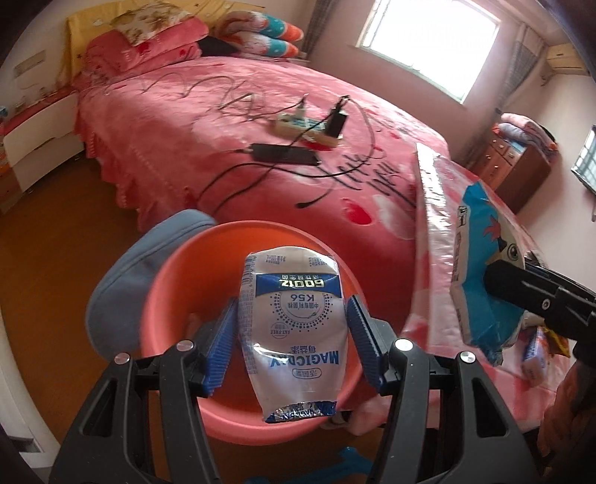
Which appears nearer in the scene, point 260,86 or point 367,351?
point 367,351

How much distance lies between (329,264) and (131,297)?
21.3 cm

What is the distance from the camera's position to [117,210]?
29.38 inches

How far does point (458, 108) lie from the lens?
1.709m

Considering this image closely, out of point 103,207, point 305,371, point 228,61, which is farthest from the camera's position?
point 228,61

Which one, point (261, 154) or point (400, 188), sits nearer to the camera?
point (261, 154)

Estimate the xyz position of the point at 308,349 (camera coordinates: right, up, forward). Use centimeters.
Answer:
(0.7, -4.9, 9.8)

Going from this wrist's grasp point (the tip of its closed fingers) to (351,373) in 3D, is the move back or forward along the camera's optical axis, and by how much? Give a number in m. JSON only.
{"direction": "forward", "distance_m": 0.049}

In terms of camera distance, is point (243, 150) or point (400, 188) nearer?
point (243, 150)

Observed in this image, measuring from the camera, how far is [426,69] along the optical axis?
5.576 ft

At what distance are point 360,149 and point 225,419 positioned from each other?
61.5 cm

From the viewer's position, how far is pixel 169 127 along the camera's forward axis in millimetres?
418

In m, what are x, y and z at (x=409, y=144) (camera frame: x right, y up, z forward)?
(0.432, 0.372, 0.723)

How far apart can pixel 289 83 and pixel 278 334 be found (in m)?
1.099

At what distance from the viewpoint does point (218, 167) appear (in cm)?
37.3

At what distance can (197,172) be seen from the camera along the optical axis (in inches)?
14.83

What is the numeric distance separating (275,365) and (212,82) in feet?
3.226

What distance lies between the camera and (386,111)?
41.73 inches

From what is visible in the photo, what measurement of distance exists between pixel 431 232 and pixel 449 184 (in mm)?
204

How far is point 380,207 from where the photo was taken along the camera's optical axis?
1.262 ft

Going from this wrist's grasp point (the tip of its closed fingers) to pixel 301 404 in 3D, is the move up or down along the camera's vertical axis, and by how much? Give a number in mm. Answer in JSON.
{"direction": "down", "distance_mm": 37}

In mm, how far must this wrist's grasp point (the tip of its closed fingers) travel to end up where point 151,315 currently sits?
121

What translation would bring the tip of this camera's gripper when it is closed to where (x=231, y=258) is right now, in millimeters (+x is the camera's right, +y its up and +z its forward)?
(-74, 16, 132)

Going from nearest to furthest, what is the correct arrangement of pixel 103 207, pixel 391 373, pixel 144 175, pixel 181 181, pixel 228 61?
pixel 391 373, pixel 181 181, pixel 144 175, pixel 103 207, pixel 228 61

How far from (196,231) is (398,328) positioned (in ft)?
0.983

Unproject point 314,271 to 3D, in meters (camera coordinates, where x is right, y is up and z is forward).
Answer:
(0.011, -0.016, 0.123)

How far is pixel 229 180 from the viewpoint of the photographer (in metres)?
0.363
